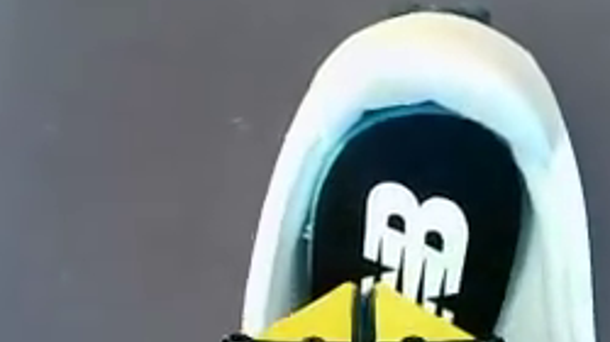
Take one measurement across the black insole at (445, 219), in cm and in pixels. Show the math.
Physical span ≈ 5.2 cm
Edges: (320, 190), (518, 236)
Span in the image = √((518 − 320)² + (236 − 190)²) = 203 px
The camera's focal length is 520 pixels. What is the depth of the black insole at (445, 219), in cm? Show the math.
Distance = focal length × physical span ÷ span in the image = 520 × 5.2 ÷ 203 = 13.3 cm
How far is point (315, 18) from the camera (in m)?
0.22
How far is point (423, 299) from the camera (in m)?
0.14
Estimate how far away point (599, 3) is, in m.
0.21
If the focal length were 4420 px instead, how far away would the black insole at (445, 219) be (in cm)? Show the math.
Distance = focal length × physical span ÷ span in the image = 4420 × 5.2 ÷ 203 = 113.2 cm
